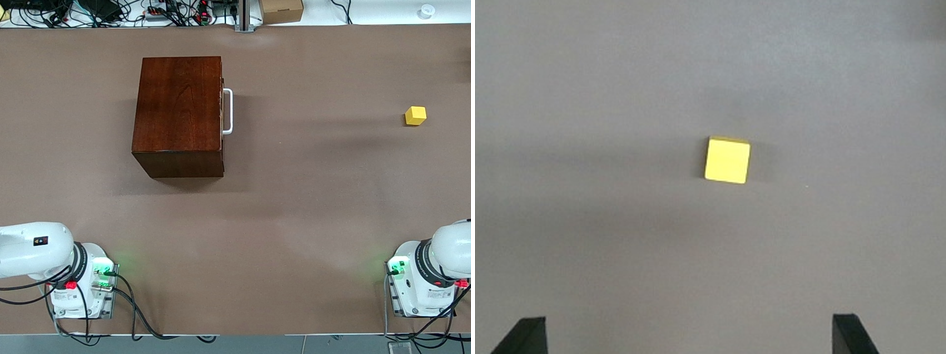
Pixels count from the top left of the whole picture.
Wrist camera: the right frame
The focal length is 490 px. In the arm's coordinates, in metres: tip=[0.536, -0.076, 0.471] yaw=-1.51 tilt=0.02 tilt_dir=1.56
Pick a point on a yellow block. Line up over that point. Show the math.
Yellow block: pixel (727, 161)
Spot straight below the gripper: (718, 156)
Error right in the image ≈ 0.011 m
Error up in the image ≈ -0.007 m
Image right, in the arm's axes = (cos(yaw), sin(yaw)) = (cos(-1.51), sin(-1.51)) = (0.061, -0.998)
Image up, in the arm's axes = (-sin(yaw), cos(yaw)) = (0.998, 0.061)
Move = error right × image right + error up × image up = 0.011 × (0.061, -0.998) + (-0.007) × (0.998, 0.061) = (-0.006, -0.011) m
Target = tip + move = (0.536, -0.076) + (-0.006, -0.011) = (0.530, -0.087) m
Distance to move = √((-0.006)² + (-0.011)²) = 0.013 m
Lined up to begin with (within 0.02 m)? 0.013 < 0.02, so yes
